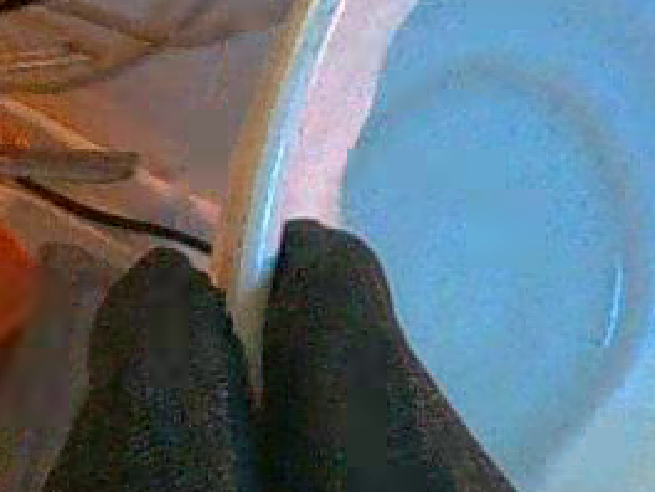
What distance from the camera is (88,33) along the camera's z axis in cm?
49.6

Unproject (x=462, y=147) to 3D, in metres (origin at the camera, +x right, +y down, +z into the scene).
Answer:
(0.020, -0.015, 0.159)

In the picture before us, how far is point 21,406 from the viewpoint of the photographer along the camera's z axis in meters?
0.35

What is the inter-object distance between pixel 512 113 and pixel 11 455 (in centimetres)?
22.2

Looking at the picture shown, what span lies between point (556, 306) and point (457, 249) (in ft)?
0.09

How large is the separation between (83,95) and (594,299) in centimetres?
38.7

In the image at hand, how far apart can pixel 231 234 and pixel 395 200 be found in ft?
0.21

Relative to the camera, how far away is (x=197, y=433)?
0.226 feet

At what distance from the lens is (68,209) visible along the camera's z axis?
1.682ft

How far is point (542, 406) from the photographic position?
18.5 cm

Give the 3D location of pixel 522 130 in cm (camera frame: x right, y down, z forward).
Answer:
(3.0, -1.8, 16.5)

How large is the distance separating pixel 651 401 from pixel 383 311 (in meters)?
0.12

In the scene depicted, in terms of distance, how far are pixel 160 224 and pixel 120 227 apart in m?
0.02

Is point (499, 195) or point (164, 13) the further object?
point (164, 13)

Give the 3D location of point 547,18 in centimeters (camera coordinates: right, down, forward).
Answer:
(3.2, -3.4, 15.6)

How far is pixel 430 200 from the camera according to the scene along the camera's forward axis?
0.520 feet

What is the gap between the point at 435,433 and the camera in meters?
0.07

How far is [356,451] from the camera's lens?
7.0 cm

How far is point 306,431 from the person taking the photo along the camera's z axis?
2.91 inches
